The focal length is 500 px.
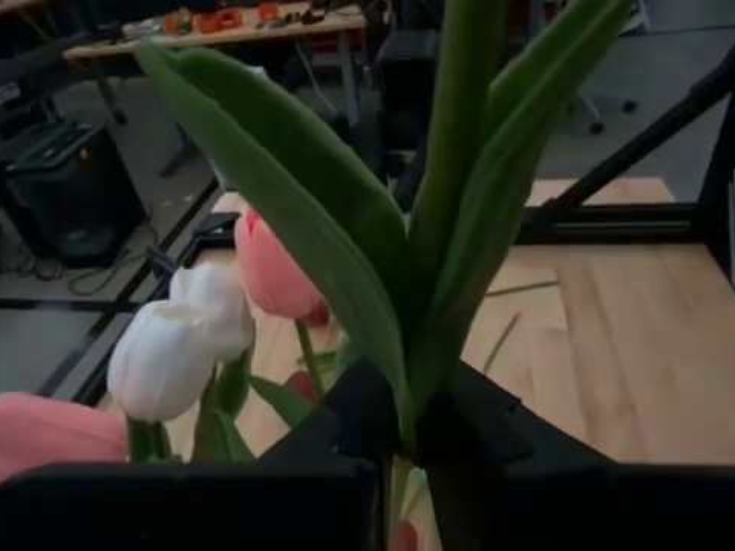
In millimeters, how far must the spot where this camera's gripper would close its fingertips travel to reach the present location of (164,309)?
110

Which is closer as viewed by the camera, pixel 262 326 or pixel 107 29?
pixel 262 326

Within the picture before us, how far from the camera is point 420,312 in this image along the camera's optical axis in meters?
0.086

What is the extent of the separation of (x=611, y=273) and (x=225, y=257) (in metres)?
0.541

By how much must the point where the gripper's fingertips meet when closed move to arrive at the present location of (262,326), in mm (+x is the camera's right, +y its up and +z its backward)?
(-142, -45, -517)

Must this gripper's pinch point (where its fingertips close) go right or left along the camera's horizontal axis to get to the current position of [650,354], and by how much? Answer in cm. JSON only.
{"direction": "right", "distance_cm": 28.6}

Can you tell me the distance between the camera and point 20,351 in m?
1.930

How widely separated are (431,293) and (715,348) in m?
0.558

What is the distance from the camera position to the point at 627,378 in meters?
0.497

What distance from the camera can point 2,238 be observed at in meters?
2.605

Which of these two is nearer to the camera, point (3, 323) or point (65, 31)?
point (3, 323)

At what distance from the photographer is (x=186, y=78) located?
0.079 m

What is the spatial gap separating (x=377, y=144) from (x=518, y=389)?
286mm

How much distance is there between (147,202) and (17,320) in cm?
95.4

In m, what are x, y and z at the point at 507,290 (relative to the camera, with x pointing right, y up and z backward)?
(0.176, -0.018, -0.623)

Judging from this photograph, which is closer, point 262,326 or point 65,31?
point 262,326

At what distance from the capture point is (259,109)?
8.3 centimetres

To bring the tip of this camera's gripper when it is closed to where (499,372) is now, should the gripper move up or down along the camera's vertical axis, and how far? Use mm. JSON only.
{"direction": "down", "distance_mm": 82}

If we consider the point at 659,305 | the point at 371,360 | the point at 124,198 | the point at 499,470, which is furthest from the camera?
the point at 124,198

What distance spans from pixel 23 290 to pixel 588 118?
299.8 centimetres

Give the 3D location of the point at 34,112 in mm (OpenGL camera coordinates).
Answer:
(-2284, 1118, -3364)

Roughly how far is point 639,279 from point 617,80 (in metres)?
3.073

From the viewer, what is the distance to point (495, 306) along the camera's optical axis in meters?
0.601

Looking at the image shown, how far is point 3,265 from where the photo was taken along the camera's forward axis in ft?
8.020

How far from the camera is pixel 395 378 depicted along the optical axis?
3.29 inches

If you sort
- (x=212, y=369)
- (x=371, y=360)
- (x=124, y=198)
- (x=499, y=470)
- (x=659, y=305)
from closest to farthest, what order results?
(x=499, y=470) < (x=371, y=360) < (x=212, y=369) < (x=659, y=305) < (x=124, y=198)

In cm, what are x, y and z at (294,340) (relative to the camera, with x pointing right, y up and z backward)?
(-8.8, -7.9, -60.1)
